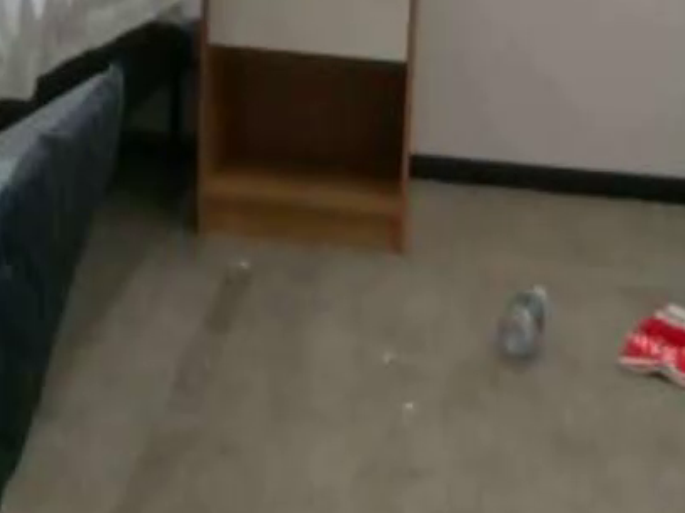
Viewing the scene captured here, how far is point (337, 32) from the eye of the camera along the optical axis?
1475 mm

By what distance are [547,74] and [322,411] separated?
99.3 cm

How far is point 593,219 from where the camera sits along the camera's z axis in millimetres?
1779

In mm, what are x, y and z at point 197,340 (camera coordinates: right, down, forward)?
(-216, 91, 1270)

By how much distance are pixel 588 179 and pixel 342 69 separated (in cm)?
63.5

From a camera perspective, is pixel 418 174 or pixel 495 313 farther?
pixel 418 174

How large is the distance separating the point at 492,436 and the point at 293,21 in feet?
2.245

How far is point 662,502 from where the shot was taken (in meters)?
1.010

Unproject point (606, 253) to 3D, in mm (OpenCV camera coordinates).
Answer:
(531, -7, 1640)

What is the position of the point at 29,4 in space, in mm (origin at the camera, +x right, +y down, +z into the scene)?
(-316, -192, 823)

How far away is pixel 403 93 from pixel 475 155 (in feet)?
0.976

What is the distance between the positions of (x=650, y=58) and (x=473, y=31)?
406 millimetres

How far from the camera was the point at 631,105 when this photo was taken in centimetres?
185.5

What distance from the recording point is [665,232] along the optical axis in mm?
1750

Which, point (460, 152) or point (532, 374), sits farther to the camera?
point (460, 152)

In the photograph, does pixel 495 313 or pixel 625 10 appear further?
pixel 625 10

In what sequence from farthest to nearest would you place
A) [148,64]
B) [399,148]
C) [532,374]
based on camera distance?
1. [399,148]
2. [148,64]
3. [532,374]

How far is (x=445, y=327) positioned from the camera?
1351mm

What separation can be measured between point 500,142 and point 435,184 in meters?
0.170

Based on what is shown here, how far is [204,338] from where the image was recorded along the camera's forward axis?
4.202ft

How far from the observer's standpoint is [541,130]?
6.191ft

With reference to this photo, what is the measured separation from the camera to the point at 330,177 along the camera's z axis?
5.465 ft

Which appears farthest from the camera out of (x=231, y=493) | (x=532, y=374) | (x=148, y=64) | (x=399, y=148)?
(x=399, y=148)
